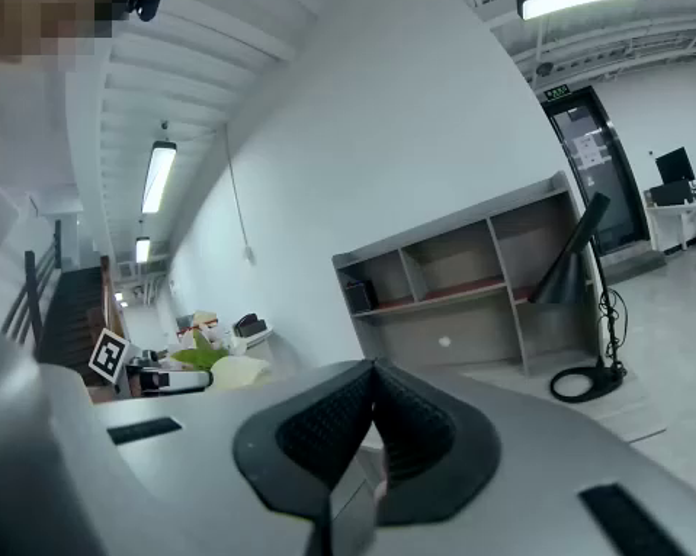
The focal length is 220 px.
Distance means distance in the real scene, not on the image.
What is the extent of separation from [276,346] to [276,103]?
5.925ft

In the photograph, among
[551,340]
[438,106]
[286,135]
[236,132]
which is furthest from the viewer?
[236,132]

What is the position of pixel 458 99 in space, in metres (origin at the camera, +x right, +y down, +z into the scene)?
(0.406, -0.683, 0.610)

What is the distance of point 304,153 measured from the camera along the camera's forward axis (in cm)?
114.2

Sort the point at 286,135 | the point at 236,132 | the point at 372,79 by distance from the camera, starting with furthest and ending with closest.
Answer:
the point at 236,132, the point at 286,135, the point at 372,79

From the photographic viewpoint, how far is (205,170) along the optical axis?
6.822ft

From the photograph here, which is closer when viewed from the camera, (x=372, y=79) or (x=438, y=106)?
(x=438, y=106)

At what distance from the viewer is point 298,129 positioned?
1140mm

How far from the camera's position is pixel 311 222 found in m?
1.207

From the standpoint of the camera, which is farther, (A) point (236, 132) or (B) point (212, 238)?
(B) point (212, 238)

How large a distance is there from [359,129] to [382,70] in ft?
1.043

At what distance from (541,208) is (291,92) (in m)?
1.534

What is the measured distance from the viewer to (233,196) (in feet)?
5.716

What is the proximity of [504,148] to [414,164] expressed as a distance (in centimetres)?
35.2

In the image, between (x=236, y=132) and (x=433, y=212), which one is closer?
(x=433, y=212)

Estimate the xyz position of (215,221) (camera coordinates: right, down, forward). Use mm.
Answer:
(-1349, -541, 2049)

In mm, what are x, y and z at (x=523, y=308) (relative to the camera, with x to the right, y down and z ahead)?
(626, 126, 645)

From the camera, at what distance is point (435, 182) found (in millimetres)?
750

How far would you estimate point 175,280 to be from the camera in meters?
3.876

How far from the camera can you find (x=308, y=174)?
1151 mm

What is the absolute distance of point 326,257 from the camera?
3.908 feet

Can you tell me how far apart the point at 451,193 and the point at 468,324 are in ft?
1.702

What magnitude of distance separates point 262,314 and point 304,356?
0.523 metres
